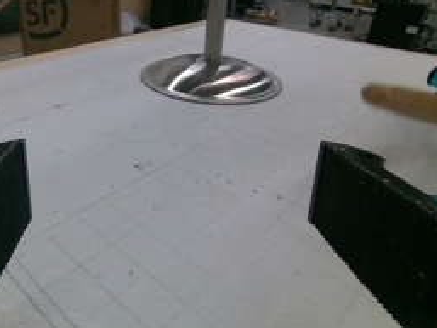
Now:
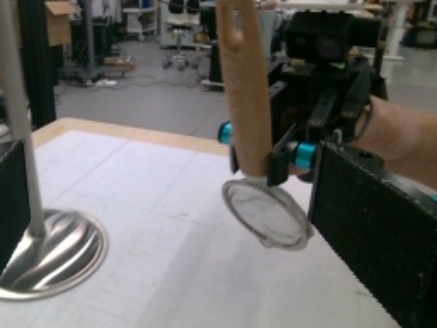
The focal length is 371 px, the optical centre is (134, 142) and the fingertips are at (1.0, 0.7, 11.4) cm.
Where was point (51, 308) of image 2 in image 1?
[227, 111]
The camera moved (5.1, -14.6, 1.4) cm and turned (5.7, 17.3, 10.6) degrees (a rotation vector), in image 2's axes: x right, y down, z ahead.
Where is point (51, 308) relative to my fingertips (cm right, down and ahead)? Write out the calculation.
Match in image 1: (227, 111)
Lens distortion: small
Corrected for the turn = (227, 111) rotated by (-5.7, -17.3, -10.6) degrees = (110, 143)
Parallax in y = 143 − 308 = -165 px
Pixels from centre = 143 − 142 = 1 px
Depth = (focal length × move down − pixels from centre × move ahead) / parallax = (371 × (-14.6) − 1 × 1.4) / (-165) = (-5416.6 − 1.4) / (-165) = -5418 / (-165) = 32.8 cm
Right of the camera = (x − centre x) × depth / focal length = (51 − 134) × 32.8 / 371 = -7.3 cm
Down from the camera = (y − centre y) × depth / focal length = (308 − 142) × 32.8 / 371 = 14.7 cm
From the fingertips = (right, down, depth) − fingertips = (-7.3, 14.7, 32.8) − (1.0, 0.7, 11.4) = (-8.3, 14.0, 21.4) cm
If I closed now, would that point be between the fingertips? no
